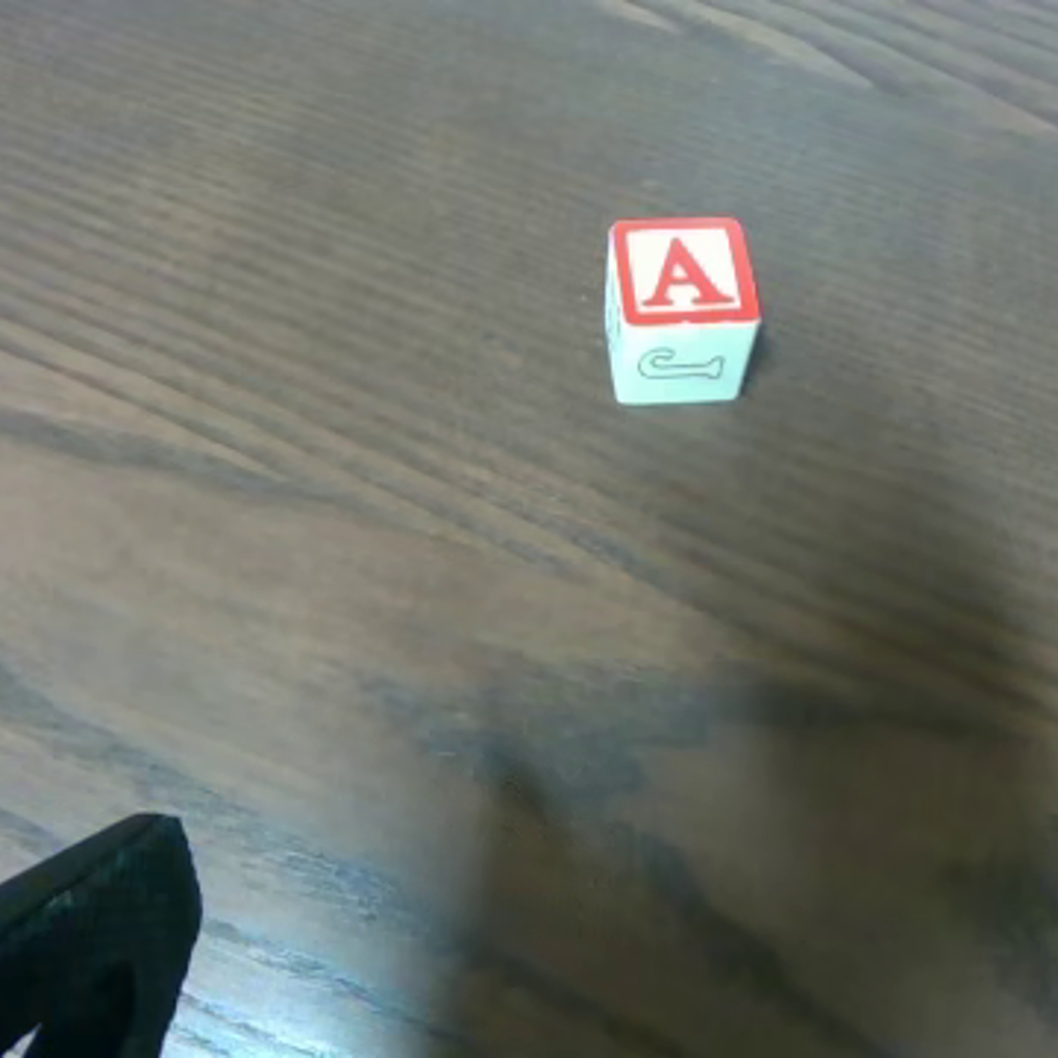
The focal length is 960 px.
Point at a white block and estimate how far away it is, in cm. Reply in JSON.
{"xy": [680, 274], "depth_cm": 20.7}
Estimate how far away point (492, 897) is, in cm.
17.8
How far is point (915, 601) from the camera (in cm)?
21.0
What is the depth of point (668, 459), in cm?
22.1
